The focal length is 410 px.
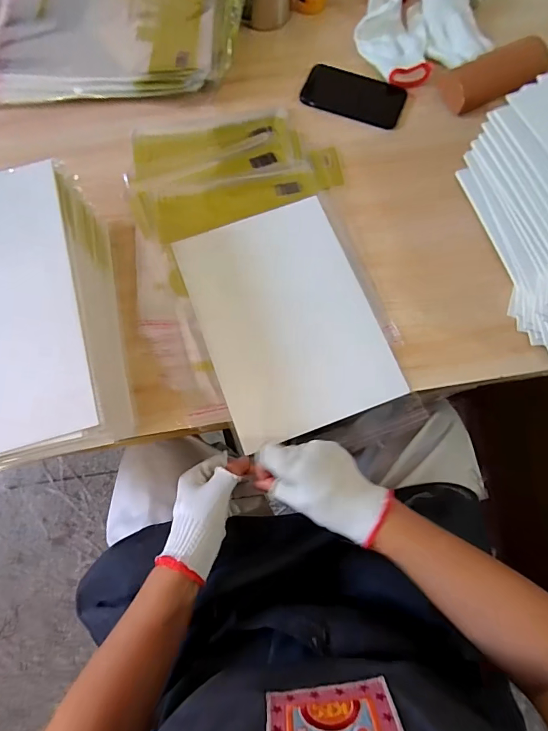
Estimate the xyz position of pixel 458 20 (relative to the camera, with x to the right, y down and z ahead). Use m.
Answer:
(0.271, -0.506, 0.597)

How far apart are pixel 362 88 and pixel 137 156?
0.345m

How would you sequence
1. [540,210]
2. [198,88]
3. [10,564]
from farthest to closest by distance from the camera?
[10,564]
[198,88]
[540,210]

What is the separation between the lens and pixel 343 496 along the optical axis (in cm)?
38.5

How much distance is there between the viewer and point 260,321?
0.506m

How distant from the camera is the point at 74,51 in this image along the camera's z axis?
573 millimetres

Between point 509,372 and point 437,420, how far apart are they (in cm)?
13.3

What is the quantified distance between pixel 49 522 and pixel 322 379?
42.11 inches

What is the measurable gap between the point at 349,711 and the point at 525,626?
6.19 inches

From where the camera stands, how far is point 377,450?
60.1 cm

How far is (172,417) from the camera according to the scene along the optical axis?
0.476m

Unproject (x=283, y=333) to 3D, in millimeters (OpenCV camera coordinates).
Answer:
(12, -40, 508)

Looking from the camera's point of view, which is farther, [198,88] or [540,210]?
[198,88]

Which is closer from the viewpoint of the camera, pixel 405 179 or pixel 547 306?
pixel 547 306

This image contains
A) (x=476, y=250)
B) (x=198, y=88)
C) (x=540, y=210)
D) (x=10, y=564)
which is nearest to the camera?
(x=540, y=210)

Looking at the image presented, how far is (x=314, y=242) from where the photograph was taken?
52.2 cm

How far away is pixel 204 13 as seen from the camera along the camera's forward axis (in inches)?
23.97

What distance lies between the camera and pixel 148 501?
518 mm

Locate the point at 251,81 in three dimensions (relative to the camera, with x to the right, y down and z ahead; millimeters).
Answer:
(-33, -424, 608)

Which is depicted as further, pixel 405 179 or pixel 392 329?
pixel 405 179

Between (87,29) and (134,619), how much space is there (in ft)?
2.475

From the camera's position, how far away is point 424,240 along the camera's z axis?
53.9 centimetres

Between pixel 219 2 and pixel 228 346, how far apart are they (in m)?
0.528
